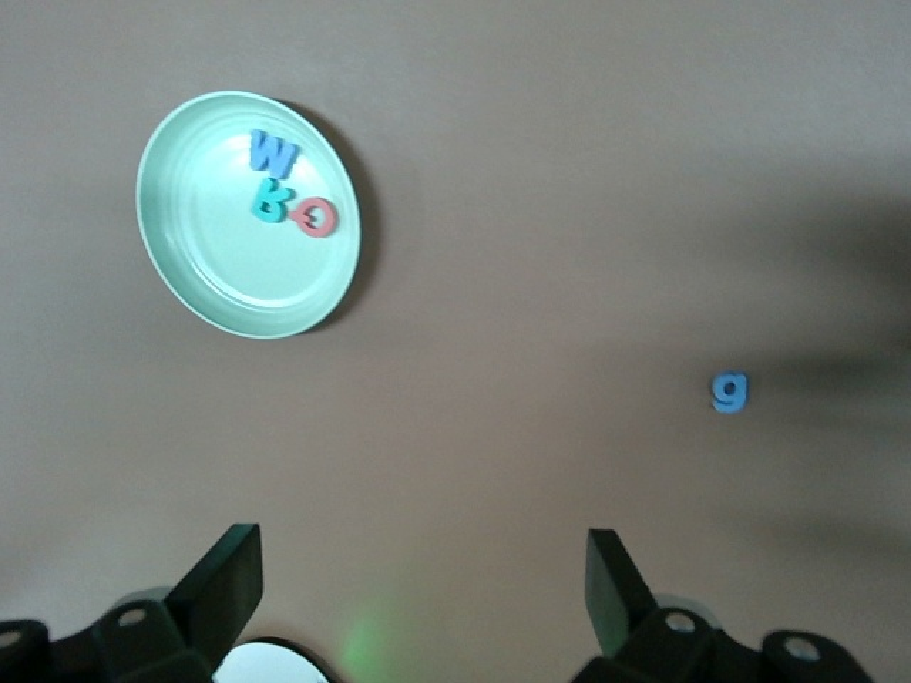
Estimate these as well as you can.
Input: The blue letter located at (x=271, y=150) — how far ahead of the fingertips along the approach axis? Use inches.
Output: 11.6 inches
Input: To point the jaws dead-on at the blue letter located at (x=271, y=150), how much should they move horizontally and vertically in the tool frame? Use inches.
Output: 5.6 inches left / 7.7 inches up
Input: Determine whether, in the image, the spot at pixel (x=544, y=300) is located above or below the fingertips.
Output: above
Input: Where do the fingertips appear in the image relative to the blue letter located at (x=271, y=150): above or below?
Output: below
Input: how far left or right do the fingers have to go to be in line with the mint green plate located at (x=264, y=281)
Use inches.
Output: 6.4 inches left
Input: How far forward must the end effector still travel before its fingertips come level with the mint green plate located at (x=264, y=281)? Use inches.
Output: 13.0 inches
